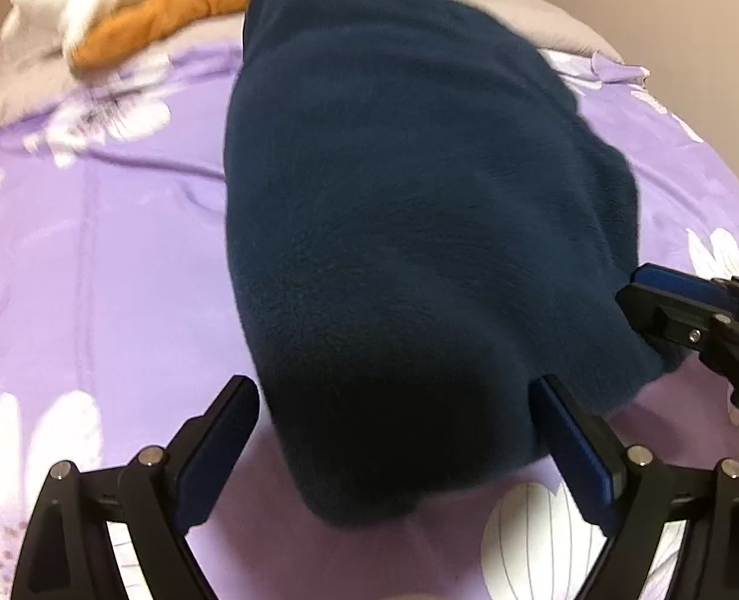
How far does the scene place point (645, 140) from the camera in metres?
0.32

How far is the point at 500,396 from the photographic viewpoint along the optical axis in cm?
10.2

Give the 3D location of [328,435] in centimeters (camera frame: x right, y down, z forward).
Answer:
(-1.3, 4.1, 10.4)

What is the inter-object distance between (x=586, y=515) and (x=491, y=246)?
0.09 m

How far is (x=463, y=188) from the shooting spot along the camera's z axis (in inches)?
4.54

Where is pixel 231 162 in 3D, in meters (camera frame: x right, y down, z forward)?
(-0.058, -0.056, 0.136)

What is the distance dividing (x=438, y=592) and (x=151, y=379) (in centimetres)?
17.8

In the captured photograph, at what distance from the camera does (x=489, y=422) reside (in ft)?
0.33

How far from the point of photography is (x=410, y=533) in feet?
0.46

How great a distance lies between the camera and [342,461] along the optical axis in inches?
4.04

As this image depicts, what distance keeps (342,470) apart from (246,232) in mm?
84

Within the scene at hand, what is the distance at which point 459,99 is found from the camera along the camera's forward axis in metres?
0.13

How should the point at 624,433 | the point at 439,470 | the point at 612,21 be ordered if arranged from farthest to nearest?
1. the point at 612,21
2. the point at 624,433
3. the point at 439,470

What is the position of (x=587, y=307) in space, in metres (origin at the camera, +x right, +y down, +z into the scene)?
(0.080, 0.003, 0.117)

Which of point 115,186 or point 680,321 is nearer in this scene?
point 680,321

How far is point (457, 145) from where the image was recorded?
0.400 ft

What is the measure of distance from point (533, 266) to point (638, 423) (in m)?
0.14

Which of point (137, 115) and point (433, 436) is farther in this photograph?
point (137, 115)

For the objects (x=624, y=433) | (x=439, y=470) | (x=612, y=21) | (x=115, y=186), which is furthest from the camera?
(x=612, y=21)

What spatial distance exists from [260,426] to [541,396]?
4.92 inches

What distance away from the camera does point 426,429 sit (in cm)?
10.2

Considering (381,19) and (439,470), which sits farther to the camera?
(381,19)
